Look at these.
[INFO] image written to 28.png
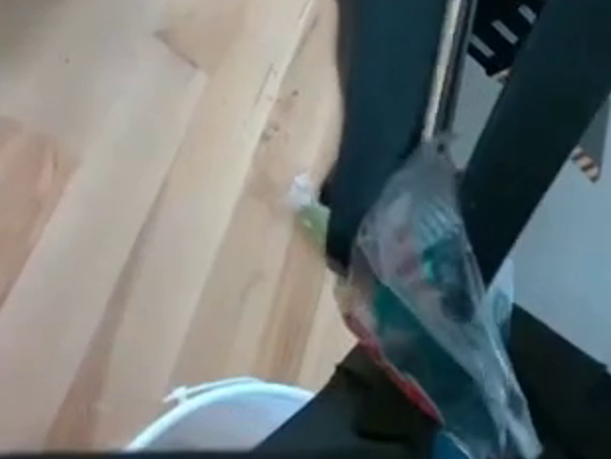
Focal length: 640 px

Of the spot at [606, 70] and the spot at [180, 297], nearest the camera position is the spot at [606, 70].
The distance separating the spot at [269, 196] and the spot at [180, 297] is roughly 90 millimetres.
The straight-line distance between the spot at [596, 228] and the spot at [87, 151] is 2187 millimetres.
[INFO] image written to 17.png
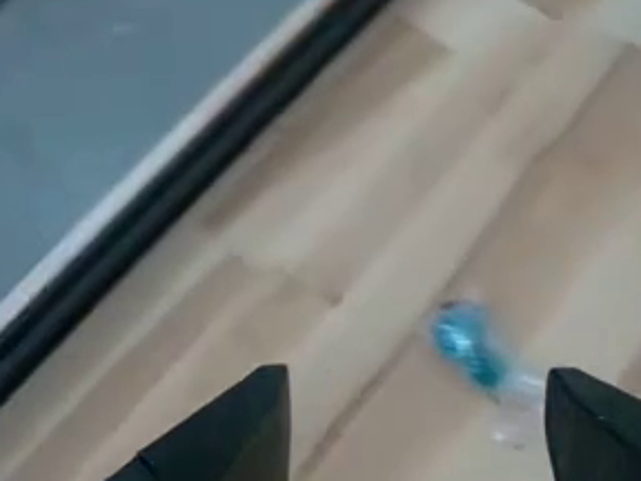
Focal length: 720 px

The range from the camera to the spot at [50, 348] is 370 millimetres.
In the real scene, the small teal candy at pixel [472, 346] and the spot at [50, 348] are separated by 213 millimetres, point to point.
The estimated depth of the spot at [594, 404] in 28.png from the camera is 64 millimetres.
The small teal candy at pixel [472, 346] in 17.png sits 348 millimetres from the camera.
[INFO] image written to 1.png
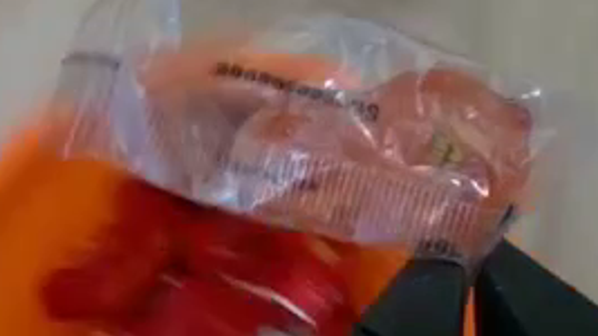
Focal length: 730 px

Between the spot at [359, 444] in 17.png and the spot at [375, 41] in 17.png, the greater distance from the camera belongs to the spot at [375, 41] in 17.png.
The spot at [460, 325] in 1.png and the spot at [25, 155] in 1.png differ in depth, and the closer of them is the spot at [460, 325] in 1.png.
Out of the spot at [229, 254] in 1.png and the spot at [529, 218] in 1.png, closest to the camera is the spot at [229, 254] in 1.png.
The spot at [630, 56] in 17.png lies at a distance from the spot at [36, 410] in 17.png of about 375 millimetres.
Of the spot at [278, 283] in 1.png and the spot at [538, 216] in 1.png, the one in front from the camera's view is the spot at [278, 283] in 1.png.
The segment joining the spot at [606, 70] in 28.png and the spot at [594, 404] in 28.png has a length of 35 millimetres.
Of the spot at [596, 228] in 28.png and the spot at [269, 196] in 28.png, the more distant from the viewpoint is the spot at [596, 228] in 28.png.
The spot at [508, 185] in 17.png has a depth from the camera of 385 millimetres.
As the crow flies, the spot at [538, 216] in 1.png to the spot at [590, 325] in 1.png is 313 millimetres.
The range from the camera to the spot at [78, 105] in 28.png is 366 millimetres.
